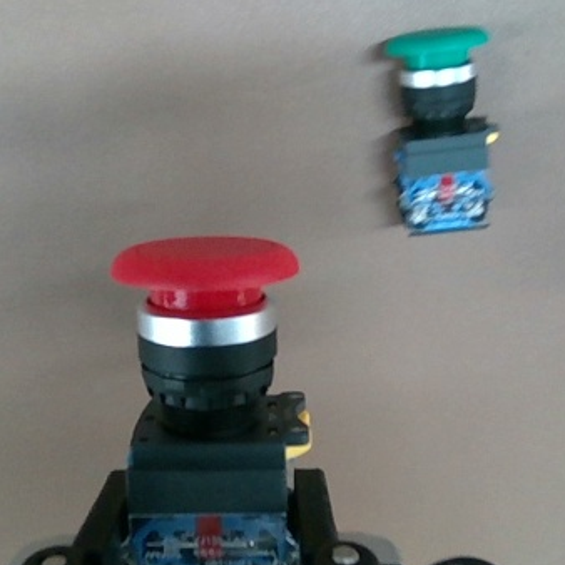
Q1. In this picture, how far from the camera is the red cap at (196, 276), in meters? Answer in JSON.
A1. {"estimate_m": 0.131}

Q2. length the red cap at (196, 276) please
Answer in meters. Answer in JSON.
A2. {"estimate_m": 0.038}

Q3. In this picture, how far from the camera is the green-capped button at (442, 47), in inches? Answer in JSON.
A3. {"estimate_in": 9.4}

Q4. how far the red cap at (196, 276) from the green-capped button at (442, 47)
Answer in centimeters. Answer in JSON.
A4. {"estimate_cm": 15.9}

